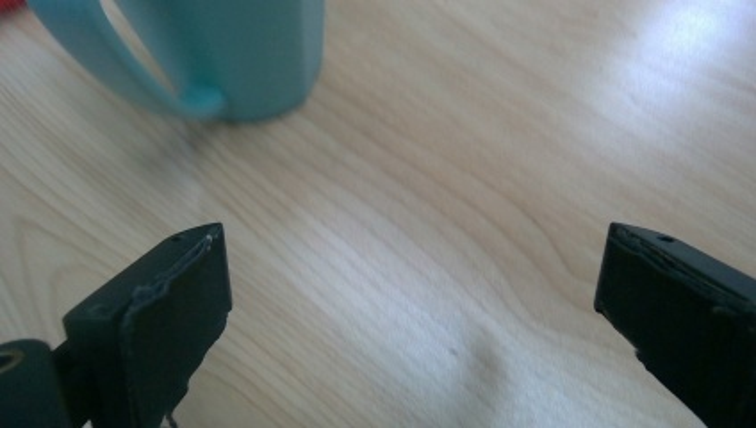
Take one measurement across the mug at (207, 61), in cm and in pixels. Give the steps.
True size ≈ 9.5 cm
Edges: (77, 61), (320, 61)
Apparent size = 320 − 77 = 243 px
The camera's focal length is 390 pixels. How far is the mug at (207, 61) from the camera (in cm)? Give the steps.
Distance = focal length × true size ÷ apparent size = 390 × 9.5 ÷ 243 = 15.2 cm
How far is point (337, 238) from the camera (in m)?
0.151
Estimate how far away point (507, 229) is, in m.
0.157
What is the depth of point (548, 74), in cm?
20.3
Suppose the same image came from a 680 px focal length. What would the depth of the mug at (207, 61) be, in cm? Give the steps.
Distance = focal length × true size ÷ apparent size = 680 × 9.5 ÷ 243 = 26.6 cm
